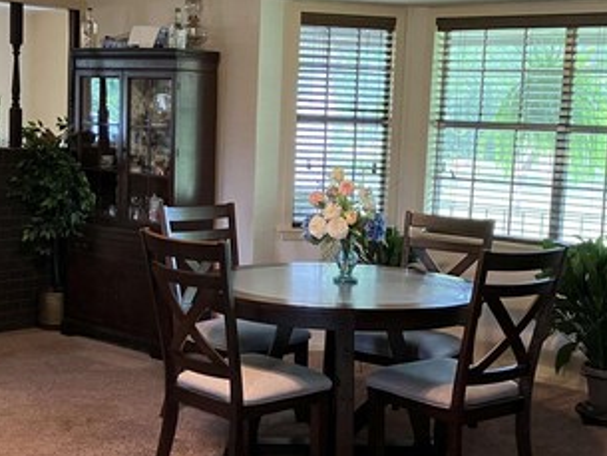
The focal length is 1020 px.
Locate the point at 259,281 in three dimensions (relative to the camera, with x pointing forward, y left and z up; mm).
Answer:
(4143, 179, -219)

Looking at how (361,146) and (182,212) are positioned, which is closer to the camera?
(182,212)

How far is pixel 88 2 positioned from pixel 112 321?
217 centimetres

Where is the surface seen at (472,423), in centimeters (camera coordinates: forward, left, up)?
(368, -61, -71)

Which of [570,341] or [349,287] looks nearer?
[349,287]

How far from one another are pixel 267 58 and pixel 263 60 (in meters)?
0.04

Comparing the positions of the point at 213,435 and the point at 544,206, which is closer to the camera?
the point at 213,435

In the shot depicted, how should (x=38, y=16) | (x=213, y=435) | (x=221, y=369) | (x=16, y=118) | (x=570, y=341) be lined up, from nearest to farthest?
1. (x=221, y=369)
2. (x=213, y=435)
3. (x=570, y=341)
4. (x=16, y=118)
5. (x=38, y=16)

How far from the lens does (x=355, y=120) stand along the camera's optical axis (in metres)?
6.09

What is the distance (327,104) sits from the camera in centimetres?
605

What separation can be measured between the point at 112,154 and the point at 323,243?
7.94 ft

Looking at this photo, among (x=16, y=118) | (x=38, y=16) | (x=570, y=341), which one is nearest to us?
(x=570, y=341)

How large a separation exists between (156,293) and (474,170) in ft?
8.85

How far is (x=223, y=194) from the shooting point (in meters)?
6.11

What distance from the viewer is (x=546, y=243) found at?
5.46 m

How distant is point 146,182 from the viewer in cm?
604

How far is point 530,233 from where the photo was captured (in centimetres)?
576

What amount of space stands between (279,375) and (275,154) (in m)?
2.44

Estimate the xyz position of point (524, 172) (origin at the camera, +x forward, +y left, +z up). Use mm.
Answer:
(5748, -1250, 315)

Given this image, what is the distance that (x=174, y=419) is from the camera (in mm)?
3811

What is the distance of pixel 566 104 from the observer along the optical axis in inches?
219

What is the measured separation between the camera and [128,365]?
5583 millimetres

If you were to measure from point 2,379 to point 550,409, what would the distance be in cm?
277
